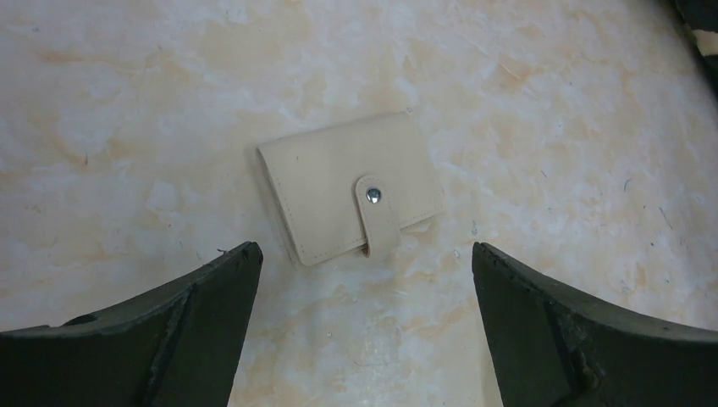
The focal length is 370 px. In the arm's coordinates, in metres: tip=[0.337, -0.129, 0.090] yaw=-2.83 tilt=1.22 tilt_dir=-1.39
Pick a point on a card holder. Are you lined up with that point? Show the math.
Card holder: pixel (351, 189)
Going straight down, the gripper lands at: (322, 275)
Gap right in the picture: about 0.010 m
Gap up in the picture: about 0.048 m
Picture right, in the arm's axes = (cos(yaw), sin(yaw)) = (cos(-2.83), sin(-2.83)) = (-0.952, -0.307)
Picture up, in the arm's axes = (-sin(yaw), cos(yaw)) = (0.307, -0.952)
Move = gap right * picture right + gap up * picture up = 0.010 * (-0.952, -0.307) + 0.048 * (0.307, -0.952) = (0.005, -0.049) m
Goal = tip + move = (0.337, -0.129) + (0.005, -0.049) = (0.342, -0.178) m
Length of the move = sqrt(0.005^2 + (-0.049)^2) = 0.049 m
Lined up (within 0.02 m)? 0.049 >= 0.02, so no
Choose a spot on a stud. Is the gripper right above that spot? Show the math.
Stud: pixel (373, 195)
Going straight down, the gripper lands at: (322, 275)
Gap right in the picture: about 0.024 m
Gap up in the picture: about 0.045 m
Picture right, in the arm's axes = (cos(yaw), sin(yaw)) = (cos(-2.83), sin(-2.83)) = (-0.952, -0.307)
Picture up, in the arm's axes = (-sin(yaw), cos(yaw)) = (0.307, -0.952)
Move = gap right * picture right + gap up * picture up = 0.024 * (-0.952, -0.307) + 0.045 * (0.307, -0.952) = (-0.009, -0.050) m
Goal = tip + move = (0.337, -0.129) + (-0.009, -0.050) = (0.328, -0.179) m
Length of the move = sqrt((-0.009)^2 + (-0.050)^2) = 0.051 m
Lined up (within 0.02 m)? 0.051 >= 0.02, so no
